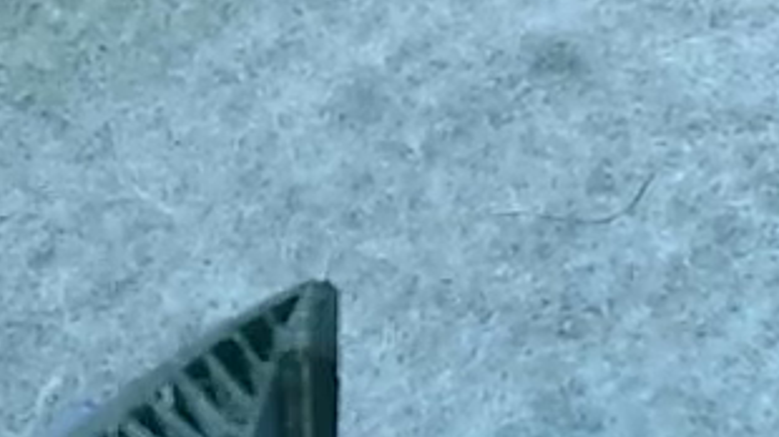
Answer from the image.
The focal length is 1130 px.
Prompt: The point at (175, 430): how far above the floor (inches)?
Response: It's 3.3 inches up.

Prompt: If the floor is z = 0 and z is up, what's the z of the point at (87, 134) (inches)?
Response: It's 0.0 inches up.

